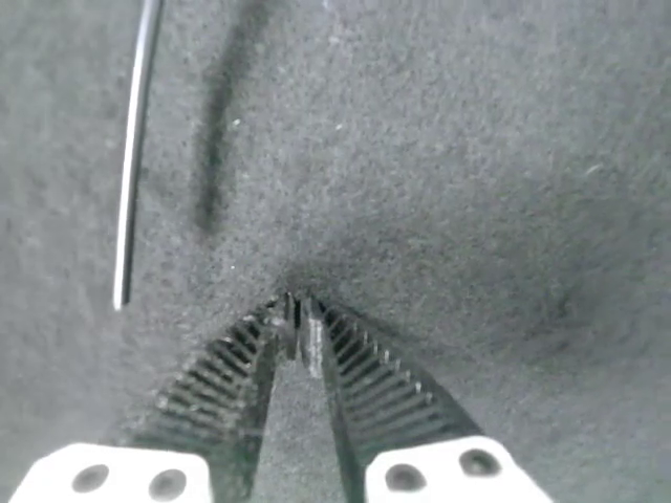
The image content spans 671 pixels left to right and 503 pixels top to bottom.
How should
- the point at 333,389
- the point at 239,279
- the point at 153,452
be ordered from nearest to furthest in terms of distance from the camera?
the point at 153,452 → the point at 333,389 → the point at 239,279

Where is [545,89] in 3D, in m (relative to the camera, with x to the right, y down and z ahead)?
(0.043, -0.032, 0.096)

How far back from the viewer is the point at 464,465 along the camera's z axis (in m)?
0.07

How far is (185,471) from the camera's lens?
0.233 ft

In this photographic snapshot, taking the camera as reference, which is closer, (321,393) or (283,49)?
(283,49)

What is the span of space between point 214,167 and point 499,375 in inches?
3.44

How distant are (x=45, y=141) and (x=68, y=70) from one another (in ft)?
0.06

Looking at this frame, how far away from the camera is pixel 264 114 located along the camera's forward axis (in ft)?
0.34

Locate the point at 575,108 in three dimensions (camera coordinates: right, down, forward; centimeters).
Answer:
(5.0, -2.8, 9.7)

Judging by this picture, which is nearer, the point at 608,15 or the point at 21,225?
the point at 608,15

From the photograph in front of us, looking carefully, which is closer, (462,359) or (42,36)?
(42,36)

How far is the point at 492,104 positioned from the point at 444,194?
21mm

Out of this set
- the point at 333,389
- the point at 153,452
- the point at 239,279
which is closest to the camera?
the point at 153,452

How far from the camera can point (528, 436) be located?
12.9 cm

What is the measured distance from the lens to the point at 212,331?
0.402 feet

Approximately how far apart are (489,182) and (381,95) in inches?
1.18

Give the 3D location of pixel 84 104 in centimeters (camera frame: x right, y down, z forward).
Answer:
(-5.3, -3.1, 10.3)

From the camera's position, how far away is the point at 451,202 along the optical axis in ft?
0.35

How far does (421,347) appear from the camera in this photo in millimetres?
121

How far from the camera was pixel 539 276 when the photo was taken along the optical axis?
11.1 cm

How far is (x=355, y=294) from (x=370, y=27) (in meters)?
0.06

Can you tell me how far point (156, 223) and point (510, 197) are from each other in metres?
0.08

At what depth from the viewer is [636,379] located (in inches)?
4.73
